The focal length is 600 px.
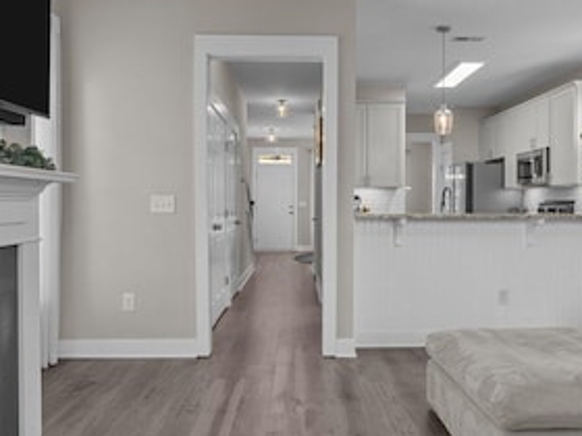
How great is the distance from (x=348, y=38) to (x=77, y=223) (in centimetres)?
228

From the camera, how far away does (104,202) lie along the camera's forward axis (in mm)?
4193

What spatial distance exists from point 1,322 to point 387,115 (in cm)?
566

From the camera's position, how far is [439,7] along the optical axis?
14.4ft

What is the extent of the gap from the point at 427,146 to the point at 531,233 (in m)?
5.14

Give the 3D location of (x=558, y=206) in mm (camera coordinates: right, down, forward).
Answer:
(2788, -126, 6110)

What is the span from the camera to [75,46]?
163 inches

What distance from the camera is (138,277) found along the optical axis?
13.8 ft

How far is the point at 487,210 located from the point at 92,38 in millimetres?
5387

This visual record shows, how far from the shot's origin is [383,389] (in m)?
3.47

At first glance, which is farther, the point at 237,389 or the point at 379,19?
the point at 379,19

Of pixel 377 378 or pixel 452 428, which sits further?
pixel 377 378

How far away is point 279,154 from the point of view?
480 inches

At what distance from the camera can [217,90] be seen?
5515 millimetres

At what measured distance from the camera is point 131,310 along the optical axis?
4217mm

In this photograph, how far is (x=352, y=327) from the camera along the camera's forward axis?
168 inches

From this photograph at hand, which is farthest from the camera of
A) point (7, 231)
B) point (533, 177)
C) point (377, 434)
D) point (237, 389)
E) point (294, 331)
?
point (533, 177)

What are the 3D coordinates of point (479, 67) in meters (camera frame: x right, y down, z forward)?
(2.03, -1.62, 6.27)

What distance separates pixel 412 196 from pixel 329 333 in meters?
5.73

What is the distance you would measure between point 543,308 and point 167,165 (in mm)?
3028

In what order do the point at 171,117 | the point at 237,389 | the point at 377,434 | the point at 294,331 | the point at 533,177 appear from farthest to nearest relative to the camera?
the point at 533,177 → the point at 294,331 → the point at 171,117 → the point at 237,389 → the point at 377,434

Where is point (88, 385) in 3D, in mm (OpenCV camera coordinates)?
(-1188, 980, 3607)

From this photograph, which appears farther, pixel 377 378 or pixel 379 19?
pixel 379 19
